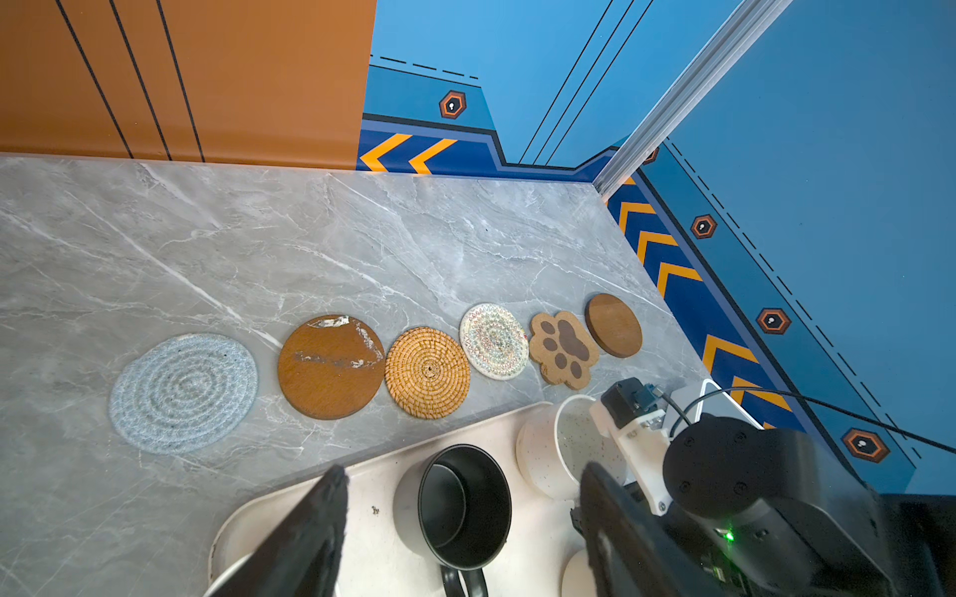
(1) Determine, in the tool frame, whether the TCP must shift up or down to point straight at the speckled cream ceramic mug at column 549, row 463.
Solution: To aim directly at the speckled cream ceramic mug at column 549, row 463, the end effector must shift, in its own frame, down.
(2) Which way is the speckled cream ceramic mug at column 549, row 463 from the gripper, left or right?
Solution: In the photo, the speckled cream ceramic mug at column 549, row 463 is found to the right of the gripper.
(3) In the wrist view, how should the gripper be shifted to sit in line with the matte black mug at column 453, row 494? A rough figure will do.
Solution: To point right at the matte black mug at column 453, row 494, I need to shift 1 centimetre to the left and 25 centimetres down.
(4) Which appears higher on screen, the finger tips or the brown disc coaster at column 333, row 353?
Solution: The brown disc coaster at column 333, row 353 is higher in the picture.
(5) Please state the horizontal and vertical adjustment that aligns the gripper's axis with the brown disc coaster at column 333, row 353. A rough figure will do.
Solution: The alignment correction needed for the brown disc coaster at column 333, row 353 in the end effector's frame is 14 centimetres left and 13 centimetres down.
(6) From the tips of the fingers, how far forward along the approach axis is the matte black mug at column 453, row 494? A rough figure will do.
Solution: Counting only the direction the gripper points, the matte black mug at column 453, row 494 is ahead of the jaw tips by 17 centimetres.
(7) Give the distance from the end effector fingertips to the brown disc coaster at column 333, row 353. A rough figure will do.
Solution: The brown disc coaster at column 333, row 353 is located 31 centimetres from the end effector's fingertips.
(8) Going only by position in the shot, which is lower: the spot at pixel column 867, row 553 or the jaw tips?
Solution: The spot at pixel column 867, row 553 is lower in the shot.
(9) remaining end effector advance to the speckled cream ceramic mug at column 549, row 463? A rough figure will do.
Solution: The remaining forward travel before the fingers are even with the speckled cream ceramic mug at column 549, row 463 is 16 centimetres.
